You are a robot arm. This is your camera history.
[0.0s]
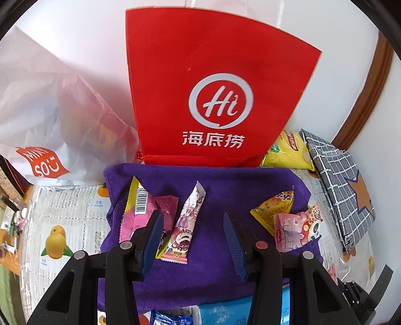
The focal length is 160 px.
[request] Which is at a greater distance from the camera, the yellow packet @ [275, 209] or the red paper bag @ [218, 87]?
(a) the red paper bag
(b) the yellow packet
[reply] (b)
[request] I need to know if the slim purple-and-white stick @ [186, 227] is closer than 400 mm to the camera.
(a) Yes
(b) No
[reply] (a)
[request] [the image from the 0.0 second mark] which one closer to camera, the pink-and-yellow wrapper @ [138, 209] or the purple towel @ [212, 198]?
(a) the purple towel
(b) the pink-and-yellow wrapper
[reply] (b)
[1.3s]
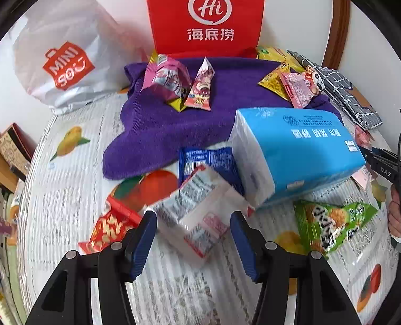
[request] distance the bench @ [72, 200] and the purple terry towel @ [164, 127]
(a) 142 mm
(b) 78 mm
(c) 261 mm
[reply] (a)
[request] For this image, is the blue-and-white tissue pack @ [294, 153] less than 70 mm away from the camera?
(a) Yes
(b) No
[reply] (b)
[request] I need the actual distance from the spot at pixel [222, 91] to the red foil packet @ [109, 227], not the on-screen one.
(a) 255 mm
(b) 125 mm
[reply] (a)
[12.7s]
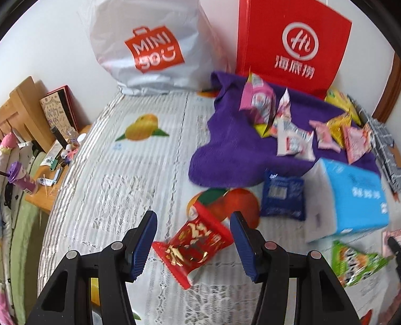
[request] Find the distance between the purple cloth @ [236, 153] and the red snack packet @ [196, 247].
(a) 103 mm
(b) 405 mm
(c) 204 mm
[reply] (a)
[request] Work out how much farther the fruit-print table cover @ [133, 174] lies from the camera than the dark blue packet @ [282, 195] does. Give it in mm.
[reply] 32 mm
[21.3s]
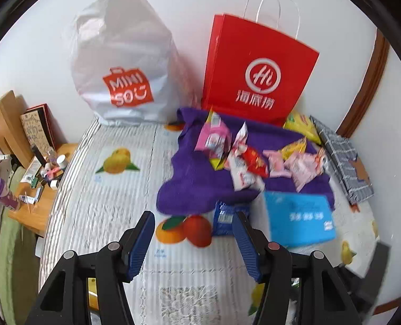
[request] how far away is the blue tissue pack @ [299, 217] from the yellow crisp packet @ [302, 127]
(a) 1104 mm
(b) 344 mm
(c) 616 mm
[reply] (b)
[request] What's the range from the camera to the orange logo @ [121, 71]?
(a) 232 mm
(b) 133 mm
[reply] (a)
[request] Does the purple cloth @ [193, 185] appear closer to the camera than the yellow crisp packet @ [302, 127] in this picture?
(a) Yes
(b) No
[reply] (a)
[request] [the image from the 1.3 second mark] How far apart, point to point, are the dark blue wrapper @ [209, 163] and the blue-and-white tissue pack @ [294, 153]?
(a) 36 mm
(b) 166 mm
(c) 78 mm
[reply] (c)
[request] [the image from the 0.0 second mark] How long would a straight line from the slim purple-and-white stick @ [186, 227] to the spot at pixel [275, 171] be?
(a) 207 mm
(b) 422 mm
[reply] (a)
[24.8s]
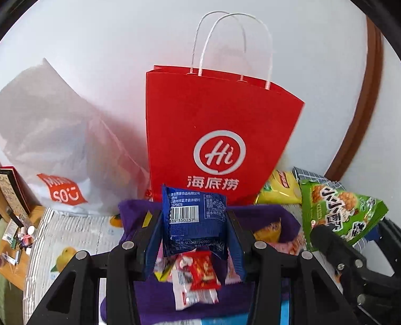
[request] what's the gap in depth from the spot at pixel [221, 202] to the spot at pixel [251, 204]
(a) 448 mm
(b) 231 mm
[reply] (b)
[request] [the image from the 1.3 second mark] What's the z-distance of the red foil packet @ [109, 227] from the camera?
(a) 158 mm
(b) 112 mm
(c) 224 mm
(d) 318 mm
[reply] (b)
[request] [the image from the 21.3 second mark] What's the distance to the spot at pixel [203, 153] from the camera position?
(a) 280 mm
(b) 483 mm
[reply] (a)
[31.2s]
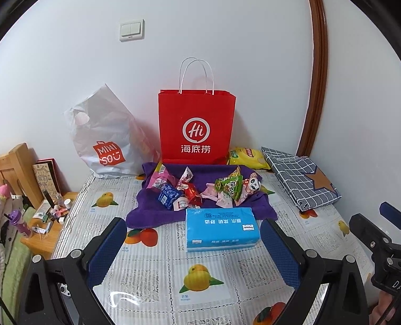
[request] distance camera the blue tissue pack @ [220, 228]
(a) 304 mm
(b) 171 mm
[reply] (a)
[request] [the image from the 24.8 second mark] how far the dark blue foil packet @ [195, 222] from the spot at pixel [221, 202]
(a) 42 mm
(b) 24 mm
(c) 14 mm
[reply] (b)
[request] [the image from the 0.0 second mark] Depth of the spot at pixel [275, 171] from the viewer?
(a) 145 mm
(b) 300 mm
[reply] (b)
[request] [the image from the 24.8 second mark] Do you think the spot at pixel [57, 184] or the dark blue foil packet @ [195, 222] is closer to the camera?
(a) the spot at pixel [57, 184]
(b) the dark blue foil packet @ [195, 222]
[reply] (b)
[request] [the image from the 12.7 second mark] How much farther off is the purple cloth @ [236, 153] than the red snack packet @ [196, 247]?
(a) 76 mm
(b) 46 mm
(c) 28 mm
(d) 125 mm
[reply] (b)
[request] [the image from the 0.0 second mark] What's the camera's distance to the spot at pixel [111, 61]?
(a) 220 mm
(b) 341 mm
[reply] (a)
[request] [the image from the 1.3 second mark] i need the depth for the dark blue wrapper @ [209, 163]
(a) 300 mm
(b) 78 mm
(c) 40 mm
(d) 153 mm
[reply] (d)
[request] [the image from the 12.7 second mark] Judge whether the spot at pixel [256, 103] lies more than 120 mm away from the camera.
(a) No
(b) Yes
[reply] (b)
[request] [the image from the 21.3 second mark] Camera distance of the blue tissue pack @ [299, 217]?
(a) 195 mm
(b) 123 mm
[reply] (a)
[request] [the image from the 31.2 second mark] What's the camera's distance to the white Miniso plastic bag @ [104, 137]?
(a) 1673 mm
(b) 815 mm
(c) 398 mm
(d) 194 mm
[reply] (c)
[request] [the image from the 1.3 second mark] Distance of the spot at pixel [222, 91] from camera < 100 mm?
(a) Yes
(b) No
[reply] (b)
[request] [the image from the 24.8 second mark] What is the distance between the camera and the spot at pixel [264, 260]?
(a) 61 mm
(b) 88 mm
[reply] (a)
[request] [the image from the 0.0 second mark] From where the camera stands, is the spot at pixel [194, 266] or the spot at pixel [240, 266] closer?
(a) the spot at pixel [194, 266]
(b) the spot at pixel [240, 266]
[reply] (b)
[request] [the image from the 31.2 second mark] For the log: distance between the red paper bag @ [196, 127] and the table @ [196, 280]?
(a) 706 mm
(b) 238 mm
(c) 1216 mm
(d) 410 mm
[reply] (d)
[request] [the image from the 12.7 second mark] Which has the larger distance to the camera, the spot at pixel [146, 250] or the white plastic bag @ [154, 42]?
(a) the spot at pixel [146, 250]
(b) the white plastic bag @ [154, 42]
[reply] (b)
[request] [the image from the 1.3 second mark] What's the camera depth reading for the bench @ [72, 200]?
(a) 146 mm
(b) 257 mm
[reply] (a)
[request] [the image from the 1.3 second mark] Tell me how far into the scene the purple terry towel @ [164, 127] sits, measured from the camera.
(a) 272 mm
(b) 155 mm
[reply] (b)
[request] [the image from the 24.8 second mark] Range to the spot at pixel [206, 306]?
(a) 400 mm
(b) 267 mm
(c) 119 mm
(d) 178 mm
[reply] (d)
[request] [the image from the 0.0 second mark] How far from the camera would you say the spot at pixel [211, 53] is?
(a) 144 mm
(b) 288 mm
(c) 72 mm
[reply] (a)
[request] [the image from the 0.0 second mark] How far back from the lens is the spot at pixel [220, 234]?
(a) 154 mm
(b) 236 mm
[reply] (b)
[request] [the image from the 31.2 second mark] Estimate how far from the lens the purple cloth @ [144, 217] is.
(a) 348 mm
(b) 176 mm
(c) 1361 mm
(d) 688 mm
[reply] (a)
